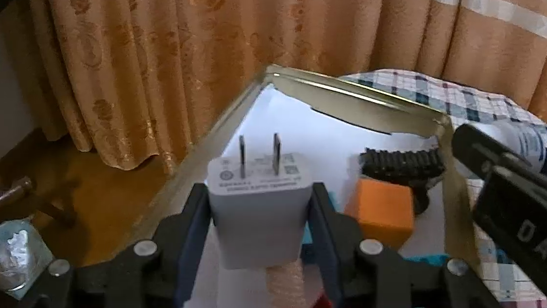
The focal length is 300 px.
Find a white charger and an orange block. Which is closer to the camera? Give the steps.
White charger: pixel (259, 197), depth ≈ 10.4 cm
Orange block: pixel (383, 210), depth ≈ 16.9 cm
Compare the depths: 10.4 < 16.9
Closer to the camera: white charger
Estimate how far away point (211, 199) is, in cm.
10.4
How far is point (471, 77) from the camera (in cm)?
40.6
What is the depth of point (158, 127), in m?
0.763
